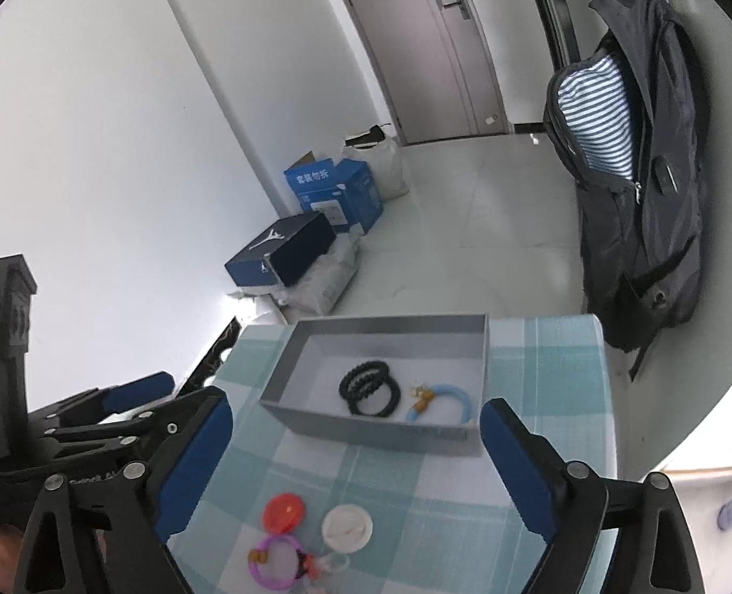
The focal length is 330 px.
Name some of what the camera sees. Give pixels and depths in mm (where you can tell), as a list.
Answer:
- grey open box (291,365): 305 mm
- light blue bracelet (447,402)
- purple bracelet (274,561)
- dark backpack (639,153)

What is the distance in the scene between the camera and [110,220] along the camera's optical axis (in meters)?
0.760

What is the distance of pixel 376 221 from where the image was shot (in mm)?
1514

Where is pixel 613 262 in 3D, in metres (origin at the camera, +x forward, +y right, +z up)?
(0.321, 0.309, 0.047)

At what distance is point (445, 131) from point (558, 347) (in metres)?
2.323

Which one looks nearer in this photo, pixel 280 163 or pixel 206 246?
pixel 206 246

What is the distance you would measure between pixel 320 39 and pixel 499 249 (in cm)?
169.8

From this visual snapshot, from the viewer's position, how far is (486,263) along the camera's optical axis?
104.5 centimetres

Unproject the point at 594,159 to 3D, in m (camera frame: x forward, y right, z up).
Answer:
(0.247, 0.230, 0.140)

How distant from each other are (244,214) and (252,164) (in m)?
0.239

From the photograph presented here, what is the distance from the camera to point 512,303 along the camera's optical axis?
87.9 centimetres

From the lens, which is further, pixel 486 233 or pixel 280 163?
pixel 280 163

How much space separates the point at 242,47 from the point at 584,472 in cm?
170.8

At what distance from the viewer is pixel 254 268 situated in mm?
1064

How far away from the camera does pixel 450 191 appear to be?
151.2 centimetres

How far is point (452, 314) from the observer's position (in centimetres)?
25.8

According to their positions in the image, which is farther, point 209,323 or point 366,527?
point 209,323

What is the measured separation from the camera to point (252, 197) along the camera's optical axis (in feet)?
4.092
